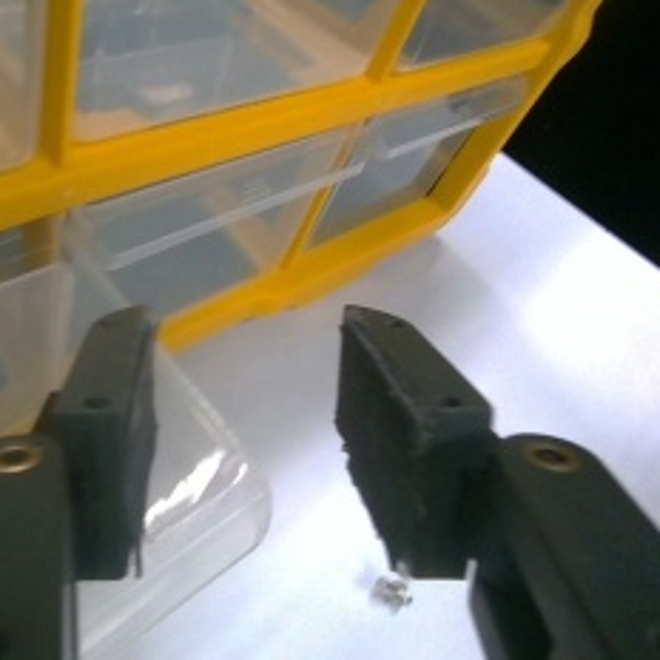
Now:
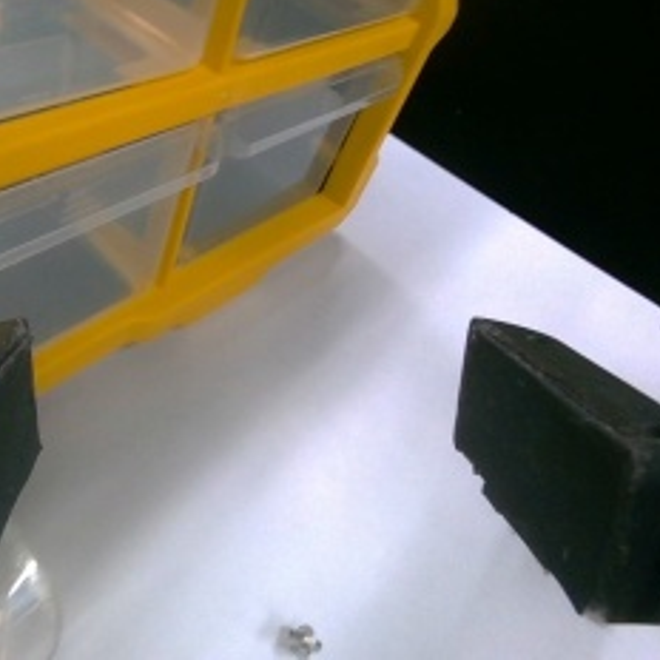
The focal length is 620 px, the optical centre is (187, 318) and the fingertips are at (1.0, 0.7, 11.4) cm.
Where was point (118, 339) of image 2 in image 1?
[242, 313]
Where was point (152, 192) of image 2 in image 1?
[313, 183]
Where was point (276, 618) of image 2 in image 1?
[373, 571]
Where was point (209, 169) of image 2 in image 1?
[356, 167]
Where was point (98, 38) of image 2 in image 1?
[268, 44]
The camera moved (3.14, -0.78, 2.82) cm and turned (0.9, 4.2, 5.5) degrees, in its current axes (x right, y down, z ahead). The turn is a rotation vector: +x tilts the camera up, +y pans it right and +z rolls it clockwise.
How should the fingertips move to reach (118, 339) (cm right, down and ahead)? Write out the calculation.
In image 1: (242, 313)
Lens distortion: small
Without the rotation = (242, 313) rotated by (-0.9, -4.2, -5.5) degrees = (196, 320)
Shift in x = 196 - 118 = 78 px
Pixels from centre = 196 - 187 = 9 px
Depth = (focal length · move right - pixels from centre · move ahead) / shift = (620 · 3.14 - 9 · 2.82) / 78 = (1946.8 - 25.38) / 78 = 1921.42 / 78 = 24.6 cm
Right of the camera = (x - centre x) · depth / focal length = (118 - 187) · 24.6 / 620 = -2.7 cm
Down from the camera = (y - centre y) · depth / focal length = (339 - 318) · 24.6 / 620 = 0.8 cm
From the fingertips = (right, down, depth) - fingertips = (-2.7, 0.8, 24.6) - (1.0, 0.7, 11.4) = (-3.7, 0.1, 13.2) cm
If I closed now, would that point be between the fingertips? no
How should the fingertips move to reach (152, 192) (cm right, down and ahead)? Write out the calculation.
In image 1: (313, 183)
Lens distortion: small
Without the rotation = (313, 183) rotated by (-0.9, -4.2, -5.5) degrees = (253, 186)
Shift in x = 253 - 152 = 101 px
Pixels from centre = 253 - 187 = 66 px
Depth = (focal length · move right - pixels from centre · move ahead) / shift = (620 · 3.14 - 66 · 2.82) / 101 = (1946.8 - 186.12) / 101 = 1760.68 / 101 = 17.4 cm
Right of the camera = (x - centre x) · depth / focal length = (152 - 187) · 17.4 / 620 = -1.0 cm
Down from the camera = (y - centre y) · depth / focal length = (192 - 318) · 17.4 / 620 = -3.5 cm
From the fingertips = (right, down, depth) - fingertips = (-1.0, -3.5, 17.4) - (1.0, 0.7, 11.4) = (-2.0, -4.2, 6.0) cm
If I closed now, would that point be between the fingertips? no
